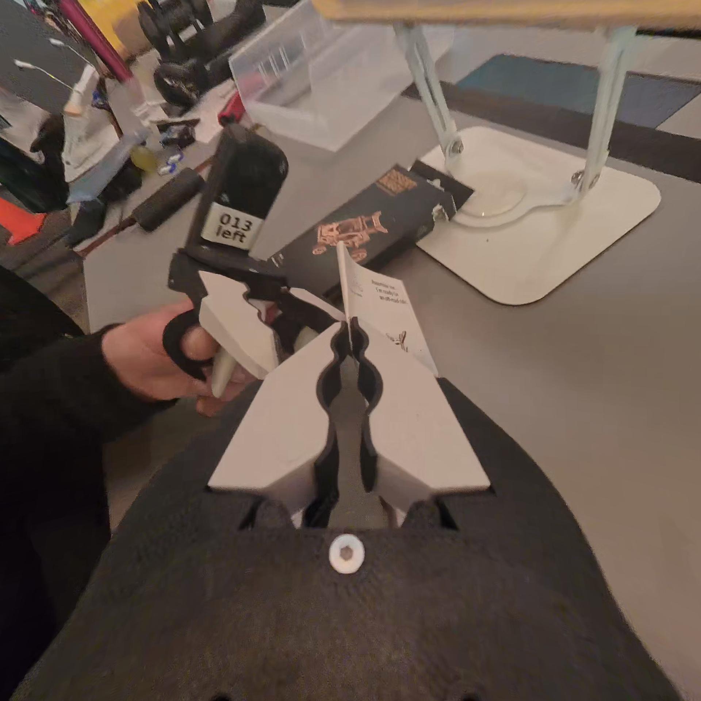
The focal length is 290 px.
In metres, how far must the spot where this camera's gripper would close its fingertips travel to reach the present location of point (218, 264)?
0.10

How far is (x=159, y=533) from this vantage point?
5.6cm

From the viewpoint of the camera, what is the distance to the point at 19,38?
2.087 ft

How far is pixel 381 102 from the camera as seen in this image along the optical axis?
433 millimetres

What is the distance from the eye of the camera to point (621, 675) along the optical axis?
38 mm

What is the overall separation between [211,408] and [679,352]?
32.5cm

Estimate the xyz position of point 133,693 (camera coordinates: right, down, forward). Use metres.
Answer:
(-0.027, 0.042, 0.036)

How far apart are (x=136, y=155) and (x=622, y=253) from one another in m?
0.79

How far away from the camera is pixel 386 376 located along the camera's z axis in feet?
0.32

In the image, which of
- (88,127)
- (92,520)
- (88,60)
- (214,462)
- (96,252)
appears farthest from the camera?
(88,127)

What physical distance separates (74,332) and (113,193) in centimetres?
47.7

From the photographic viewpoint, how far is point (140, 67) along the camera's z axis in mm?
1054

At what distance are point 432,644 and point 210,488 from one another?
48 millimetres

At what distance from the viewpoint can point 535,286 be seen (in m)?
0.24

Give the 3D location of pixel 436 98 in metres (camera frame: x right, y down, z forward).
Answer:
(0.079, -0.232, 0.271)

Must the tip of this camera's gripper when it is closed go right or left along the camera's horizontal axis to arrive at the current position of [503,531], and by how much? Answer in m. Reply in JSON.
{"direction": "right", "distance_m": 0.029}

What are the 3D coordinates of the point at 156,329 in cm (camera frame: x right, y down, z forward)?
(-13.3, -1.4, 20.1)

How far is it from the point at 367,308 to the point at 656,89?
1.336 ft

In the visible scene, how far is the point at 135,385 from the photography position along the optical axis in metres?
0.23

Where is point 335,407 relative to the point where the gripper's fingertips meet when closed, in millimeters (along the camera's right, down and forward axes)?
(-13, 64, 99)

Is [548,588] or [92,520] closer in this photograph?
[548,588]

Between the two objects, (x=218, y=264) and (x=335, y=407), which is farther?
(x=335, y=407)

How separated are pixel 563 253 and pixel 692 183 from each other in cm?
11.7

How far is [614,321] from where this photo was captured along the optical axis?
213 millimetres

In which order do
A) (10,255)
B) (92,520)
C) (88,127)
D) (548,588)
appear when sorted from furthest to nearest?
(10,255)
(88,127)
(92,520)
(548,588)

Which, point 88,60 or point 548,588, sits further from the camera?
point 88,60

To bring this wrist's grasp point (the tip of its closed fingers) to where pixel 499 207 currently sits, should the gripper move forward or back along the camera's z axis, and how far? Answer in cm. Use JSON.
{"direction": "forward", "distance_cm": 12.7}
